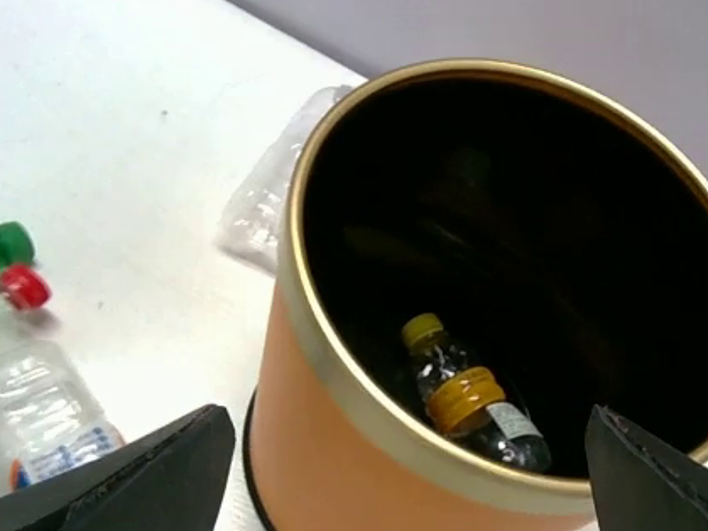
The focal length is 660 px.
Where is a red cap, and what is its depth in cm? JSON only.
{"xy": [22, 286], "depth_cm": 44.2}
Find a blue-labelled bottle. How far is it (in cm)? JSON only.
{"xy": [38, 416], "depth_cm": 41.2}
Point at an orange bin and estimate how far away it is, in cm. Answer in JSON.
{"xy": [386, 494], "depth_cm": 28.0}
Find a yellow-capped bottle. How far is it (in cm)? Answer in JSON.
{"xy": [470, 394], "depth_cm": 45.3}
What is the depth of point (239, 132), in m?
0.602
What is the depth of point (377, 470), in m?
0.267
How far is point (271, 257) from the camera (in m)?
0.550
